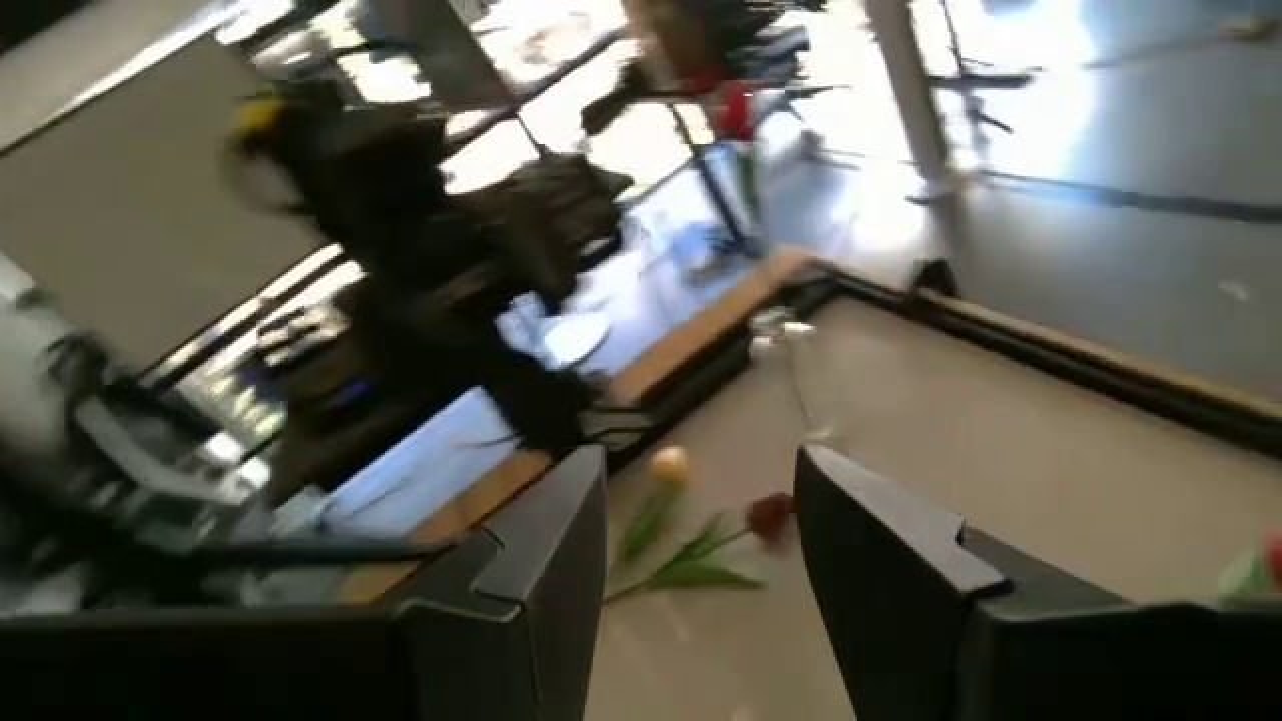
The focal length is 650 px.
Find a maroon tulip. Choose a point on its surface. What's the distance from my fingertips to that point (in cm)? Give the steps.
Where the fingertips would meet: pixel (716, 471), depth ≈ 10.9 cm
Maroon tulip: pixel (768, 517), depth ≈ 55.1 cm
Ahead = object depth - fingertip depth = 55.1 - 10.9 = 44.2 cm
Right of the fingertips ≈ 8.7 cm
Down from the fingertips ≈ 11.5 cm
Straight-line distance = √(ahead² + right² + down²) = √(44.2² + 8.7² + 11.5²) = 46.5 cm
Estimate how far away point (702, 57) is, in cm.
223.1
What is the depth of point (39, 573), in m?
2.674
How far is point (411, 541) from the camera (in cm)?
67.6
